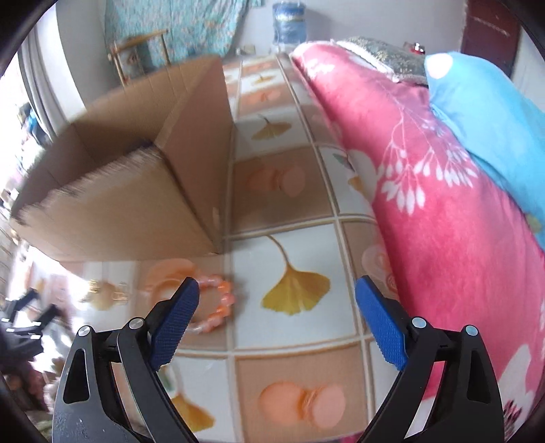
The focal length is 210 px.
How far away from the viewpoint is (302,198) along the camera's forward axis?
0.589 ft

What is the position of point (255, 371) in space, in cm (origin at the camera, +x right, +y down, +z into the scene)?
(-1.5, 9.8, 11.4)

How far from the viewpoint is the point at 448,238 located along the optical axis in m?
0.146

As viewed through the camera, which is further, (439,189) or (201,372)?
(439,189)

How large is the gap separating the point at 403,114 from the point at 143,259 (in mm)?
355

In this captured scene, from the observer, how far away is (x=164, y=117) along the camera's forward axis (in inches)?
9.84

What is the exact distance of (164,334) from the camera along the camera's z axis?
0.067 m

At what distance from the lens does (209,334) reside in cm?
12.8

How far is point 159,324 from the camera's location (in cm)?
6.7

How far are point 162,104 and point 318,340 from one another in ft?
1.097

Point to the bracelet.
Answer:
[221, 308]

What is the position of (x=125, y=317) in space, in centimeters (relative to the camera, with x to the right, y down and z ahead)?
(-13.1, 8.0, 13.1)

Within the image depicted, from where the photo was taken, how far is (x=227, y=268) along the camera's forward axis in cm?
15.3

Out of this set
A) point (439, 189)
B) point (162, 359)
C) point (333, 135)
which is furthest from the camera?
point (333, 135)

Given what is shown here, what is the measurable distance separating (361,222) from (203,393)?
18.1cm

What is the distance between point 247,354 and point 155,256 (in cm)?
10.7

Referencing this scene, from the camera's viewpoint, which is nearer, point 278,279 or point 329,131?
point 278,279

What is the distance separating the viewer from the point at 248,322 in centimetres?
13.3
